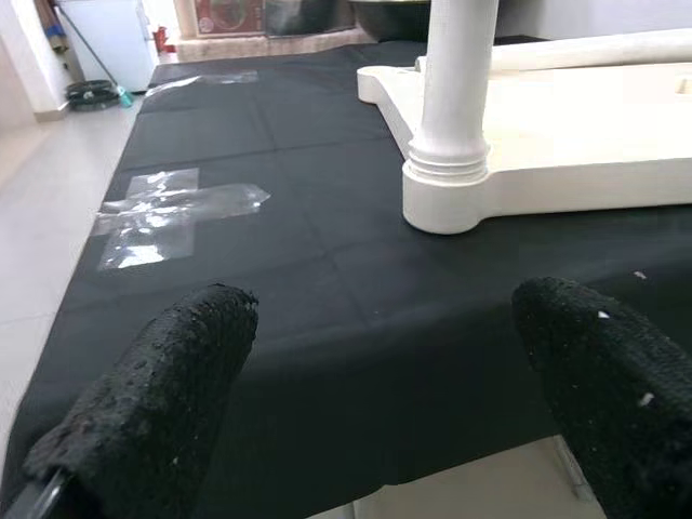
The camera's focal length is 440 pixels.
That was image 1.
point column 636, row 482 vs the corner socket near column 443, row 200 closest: Point column 636, row 482.
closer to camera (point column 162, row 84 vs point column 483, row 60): Point column 483, row 60.
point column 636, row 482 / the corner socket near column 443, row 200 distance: 18.9 centimetres.
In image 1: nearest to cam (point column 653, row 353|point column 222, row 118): Point column 653, row 353.
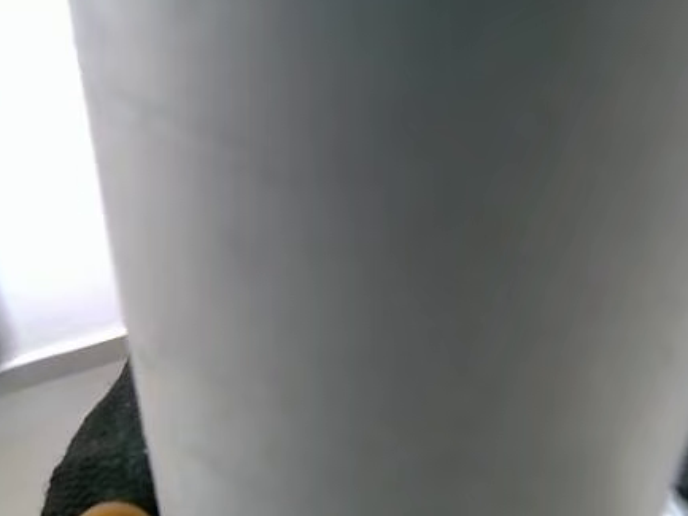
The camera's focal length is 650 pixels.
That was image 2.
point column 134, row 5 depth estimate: 3.7 centimetres.
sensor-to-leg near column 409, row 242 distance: 4.2 centimetres.
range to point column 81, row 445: 7.1 centimetres.
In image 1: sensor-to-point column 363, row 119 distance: 43.4 centimetres.
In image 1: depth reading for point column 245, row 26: 93.6 centimetres.
